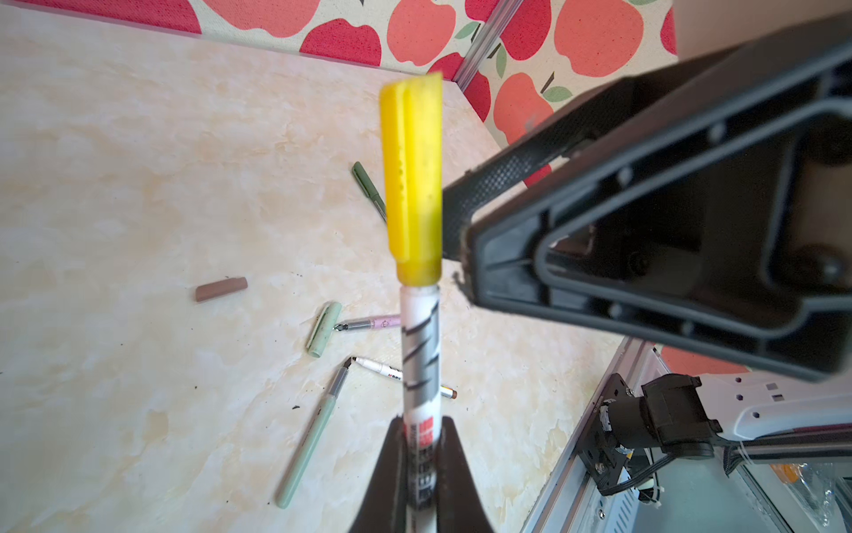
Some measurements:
<question>Would the pink pen located at (377, 323) need a longer hook than the yellow cap located at (409, 101) to pull it in to the camera?</question>
<answer>Yes</answer>
<question>For an observer way out past the yellow cap located at (409, 101) and the pale green pen located at (326, 404), facing the camera, which would be the background object, the pale green pen located at (326, 404) or the yellow cap located at (409, 101)?</question>
<answer>The yellow cap</answer>
<question>If you slide a card upward over the picture from the bottom, which of the pink pen located at (377, 323) or the yellow cap located at (409, 101) disappears later?</question>
<answer>The yellow cap</answer>
